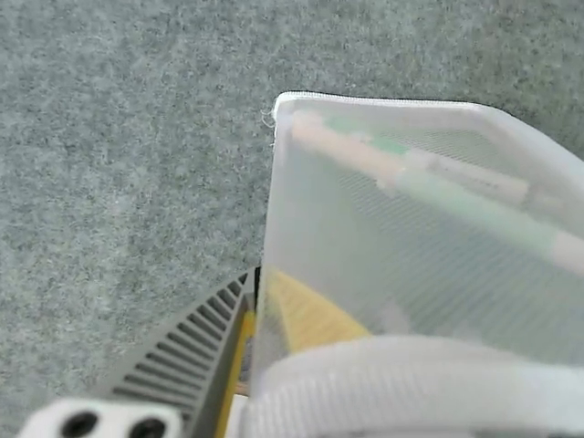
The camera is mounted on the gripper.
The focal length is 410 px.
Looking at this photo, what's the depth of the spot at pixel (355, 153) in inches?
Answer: 7.1 in
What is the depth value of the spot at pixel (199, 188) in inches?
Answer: 9.5 in
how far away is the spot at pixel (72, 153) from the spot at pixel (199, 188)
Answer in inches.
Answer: 2.8 in
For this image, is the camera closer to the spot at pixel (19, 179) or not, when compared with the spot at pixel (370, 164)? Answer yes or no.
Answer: no
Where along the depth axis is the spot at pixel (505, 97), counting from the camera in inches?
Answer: 9.9 in
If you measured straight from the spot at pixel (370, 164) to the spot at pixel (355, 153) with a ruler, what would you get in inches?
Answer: 0.3 in
